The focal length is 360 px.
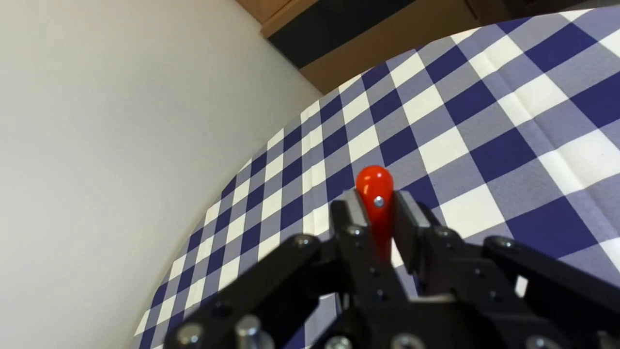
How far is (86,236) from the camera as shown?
0.61 m

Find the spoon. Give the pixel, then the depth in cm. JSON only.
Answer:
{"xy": [375, 182], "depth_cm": 16.1}

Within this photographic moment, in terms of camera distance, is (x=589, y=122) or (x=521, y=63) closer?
(x=589, y=122)

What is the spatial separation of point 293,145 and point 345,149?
14.2 centimetres

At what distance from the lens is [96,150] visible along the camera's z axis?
2.112ft

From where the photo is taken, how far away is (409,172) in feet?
1.23

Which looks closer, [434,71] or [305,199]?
[434,71]

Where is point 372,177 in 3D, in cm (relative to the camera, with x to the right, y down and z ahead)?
(2.9, 0.1, 16.2)

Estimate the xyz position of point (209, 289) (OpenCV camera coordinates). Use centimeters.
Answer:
(-15.1, 17.5, 54.1)

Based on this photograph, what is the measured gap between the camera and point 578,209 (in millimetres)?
244

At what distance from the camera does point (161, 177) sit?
28.27 inches

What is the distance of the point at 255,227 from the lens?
1.784 feet

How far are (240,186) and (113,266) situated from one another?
261 mm

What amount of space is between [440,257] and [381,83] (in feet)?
1.40

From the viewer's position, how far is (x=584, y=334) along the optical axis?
0.10 metres

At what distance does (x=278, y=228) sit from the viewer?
0.50 meters

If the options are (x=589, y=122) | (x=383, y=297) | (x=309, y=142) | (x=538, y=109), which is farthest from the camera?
(x=309, y=142)

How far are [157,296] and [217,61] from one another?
0.56 m
